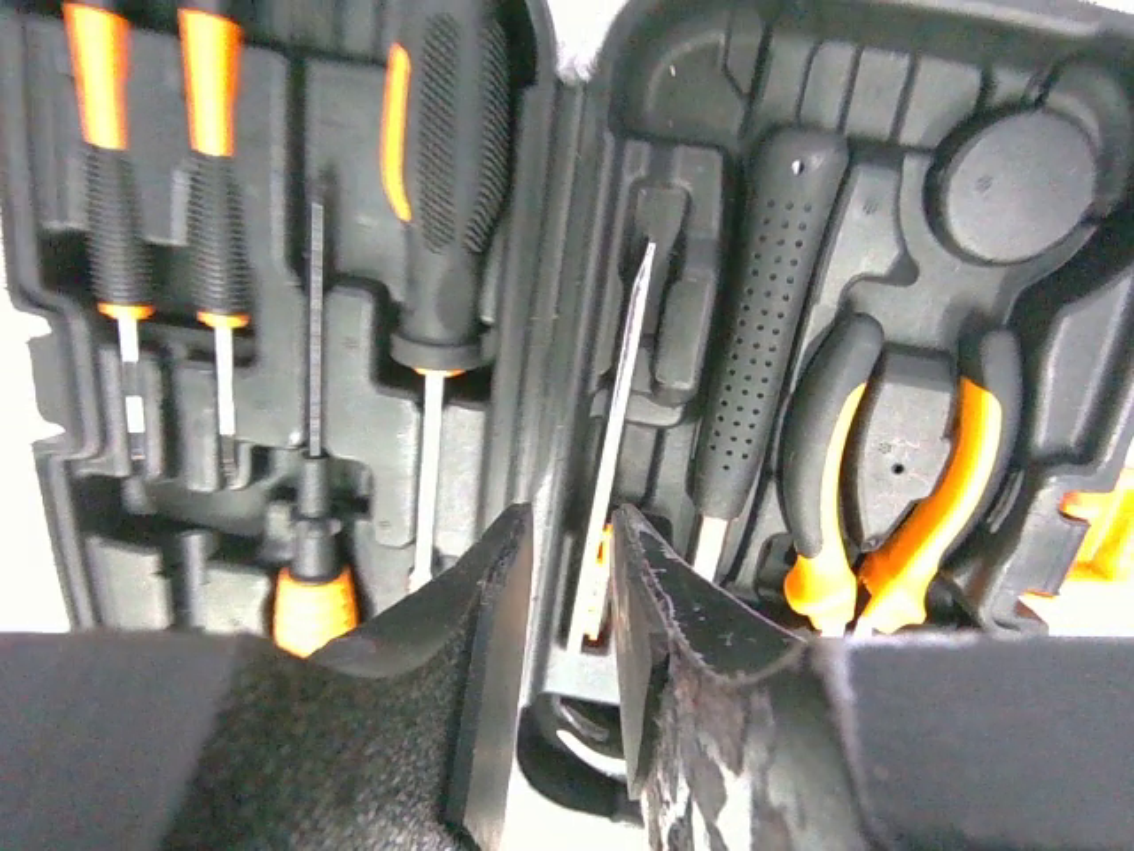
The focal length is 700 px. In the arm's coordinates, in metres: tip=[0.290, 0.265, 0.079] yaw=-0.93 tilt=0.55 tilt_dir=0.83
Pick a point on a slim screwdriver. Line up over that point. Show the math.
Slim screwdriver: at (624, 382)
Where the gripper would land: (591, 448)
Gap right in the image ≈ 0.009 m
Gap up in the image ≈ 0.020 m
Image right, in the arm's axes = (cos(yaw), sin(yaw)) = (cos(-0.93), sin(-0.93)) = (0.598, -0.802)
Image up, in the arm's axes = (-sin(yaw), cos(yaw)) = (0.802, 0.598)
Move = gap right · image right + gap up · image up = 0.009 · (0.598, -0.802) + 0.020 · (0.802, 0.598) = (0.021, 0.005) m
Goal = tip + move = (0.290, 0.265) + (0.021, 0.005) = (0.311, 0.270) m
Distance to move = √(0.021² + 0.005²) = 0.022 m
Lined up already (within 0.02 m)? 0.022 ≥ 0.02, so no
